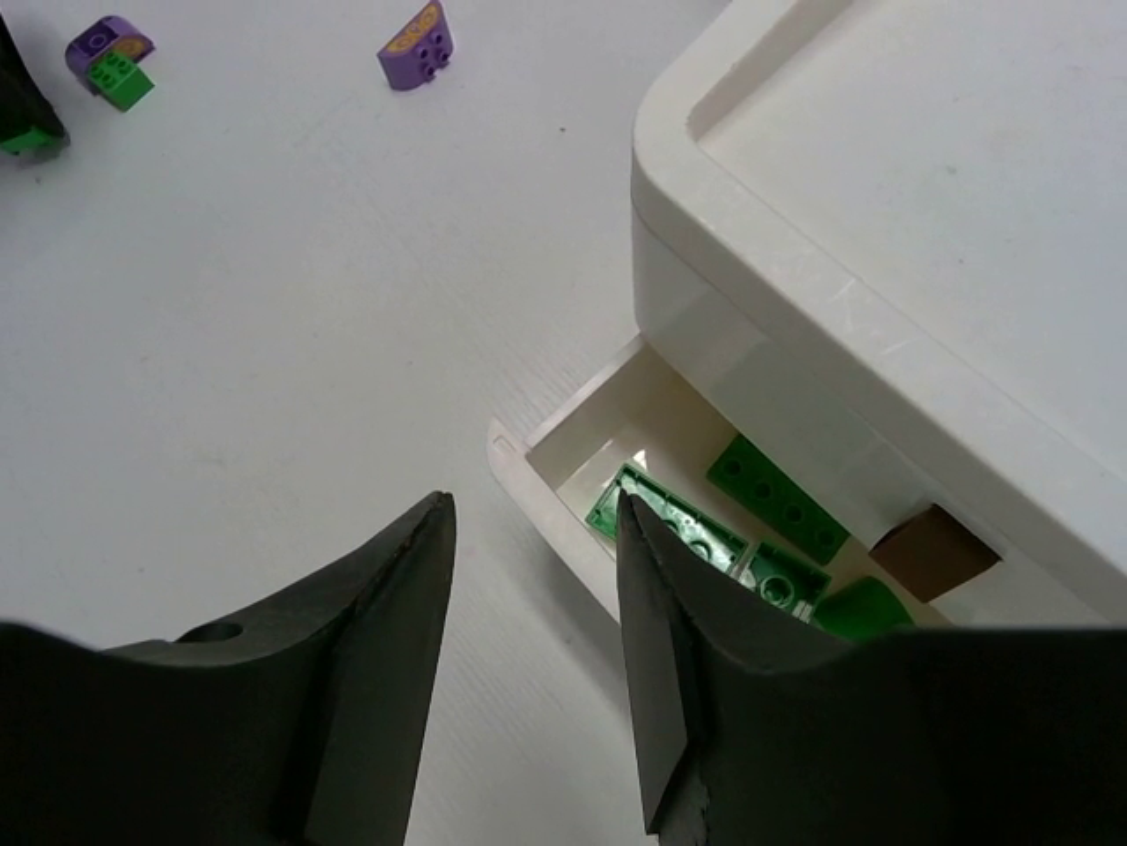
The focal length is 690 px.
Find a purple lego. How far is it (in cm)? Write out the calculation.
Pixel: (111, 34)
Endpoints: (74, 74), (136, 28)
Span in pixels = sqrt((136 - 74)^2 + (74 - 28)^2) = 77 px
True span ≈ 6.1 cm
Depth = focal length * true span / span in pixels = 690 * 6.1 / 77 = 54.7 cm
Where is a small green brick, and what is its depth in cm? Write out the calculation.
Pixel: (124, 83)
Endpoints: (104, 95), (135, 64)
Span in pixels = sqrt((135 - 104)^2 + (95 - 64)^2) = 44 px
True span ≈ 3.4 cm
Depth = focal length * true span / span in pixels = 690 * 3.4 / 44 = 53.3 cm
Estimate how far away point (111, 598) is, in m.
0.416
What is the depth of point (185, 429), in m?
0.447
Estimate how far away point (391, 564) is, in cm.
10.1
